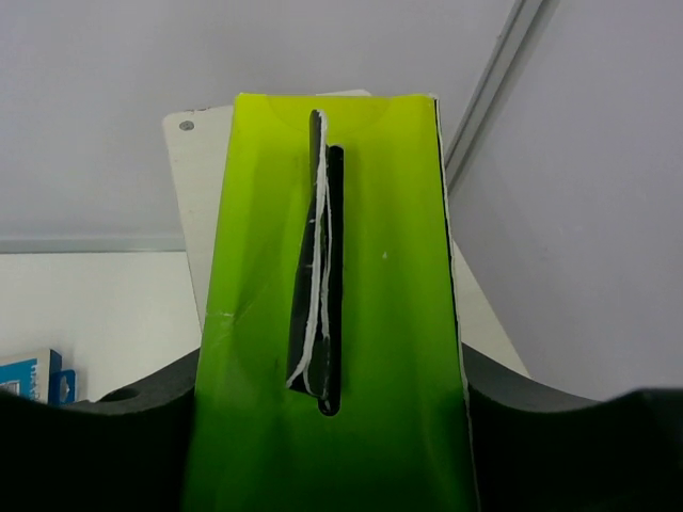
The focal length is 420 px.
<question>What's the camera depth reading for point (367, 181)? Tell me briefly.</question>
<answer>It's about 9.0 cm away.</answer>
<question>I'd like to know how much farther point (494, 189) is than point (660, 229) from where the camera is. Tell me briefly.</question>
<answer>That's about 22.3 cm.</answer>
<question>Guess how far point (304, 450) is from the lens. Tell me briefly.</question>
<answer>It's 7.1 cm away.</answer>
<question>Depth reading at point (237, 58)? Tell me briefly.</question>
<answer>I'd estimate 45.3 cm.</answer>
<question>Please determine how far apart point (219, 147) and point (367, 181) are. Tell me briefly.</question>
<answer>~29.3 cm</answer>
